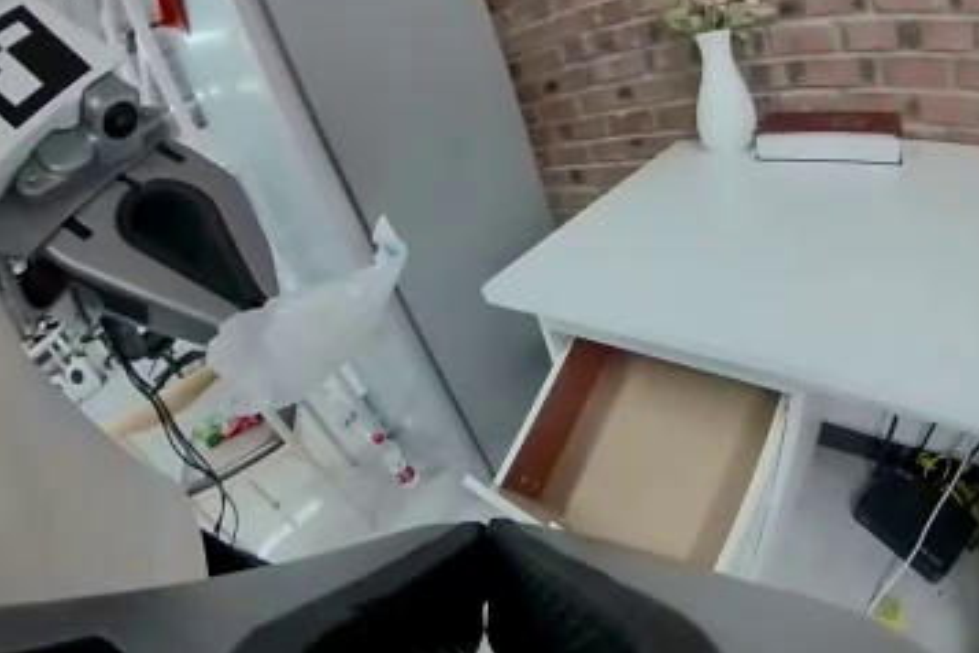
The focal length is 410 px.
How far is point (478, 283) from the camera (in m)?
1.05
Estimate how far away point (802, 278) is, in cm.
35.6
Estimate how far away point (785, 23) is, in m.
0.57
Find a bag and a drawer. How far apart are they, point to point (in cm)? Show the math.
Bag: pixel (305, 327), depth ~ 16.7 cm
Drawer: pixel (656, 451), depth ~ 54.9 cm
Offset across the image ~ 38.9 cm
Depth offset = 54.9 - 16.7 = 38.2 cm
Total distance = sqrt(offset across the image**2 + depth offset**2) = sqrt(38.9**2 + 38.2**2) = 54.5 cm
